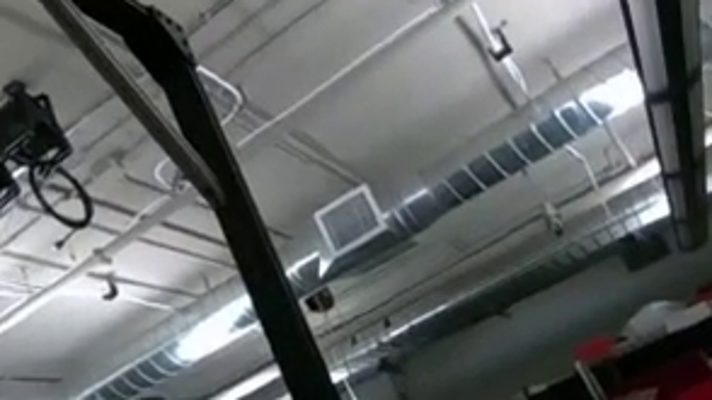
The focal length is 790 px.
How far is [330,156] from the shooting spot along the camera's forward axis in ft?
13.335

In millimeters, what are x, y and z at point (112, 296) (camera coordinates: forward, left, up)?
(4205, 1357, -534)

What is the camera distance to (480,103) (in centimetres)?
432.6

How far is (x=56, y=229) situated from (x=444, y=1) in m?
1.961

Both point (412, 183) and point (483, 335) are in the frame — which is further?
point (483, 335)

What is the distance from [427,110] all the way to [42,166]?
2.039 meters

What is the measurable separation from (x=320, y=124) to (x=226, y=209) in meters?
3.005

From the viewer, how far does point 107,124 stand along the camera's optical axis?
3168 millimetres

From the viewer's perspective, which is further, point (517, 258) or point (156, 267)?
point (517, 258)

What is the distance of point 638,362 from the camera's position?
4.327 m

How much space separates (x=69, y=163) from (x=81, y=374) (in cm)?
211.8

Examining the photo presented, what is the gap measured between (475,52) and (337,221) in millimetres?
1135

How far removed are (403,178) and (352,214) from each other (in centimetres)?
35.3

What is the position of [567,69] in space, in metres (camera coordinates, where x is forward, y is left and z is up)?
(4.395, -1.051, 0.652)

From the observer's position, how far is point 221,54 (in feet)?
10.174

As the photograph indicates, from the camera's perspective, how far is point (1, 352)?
419.3 centimetres

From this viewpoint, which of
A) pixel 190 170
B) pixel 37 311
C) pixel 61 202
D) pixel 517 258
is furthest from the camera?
pixel 517 258

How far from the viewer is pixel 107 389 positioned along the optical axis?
4.761m

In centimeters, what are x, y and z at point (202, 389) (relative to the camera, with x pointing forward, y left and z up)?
(535.7, 108.0, -133.2)

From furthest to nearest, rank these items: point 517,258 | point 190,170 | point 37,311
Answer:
point 517,258
point 37,311
point 190,170

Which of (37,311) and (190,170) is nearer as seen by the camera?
(190,170)

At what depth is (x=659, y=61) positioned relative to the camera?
291.6 cm

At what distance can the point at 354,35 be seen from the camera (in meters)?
3.417
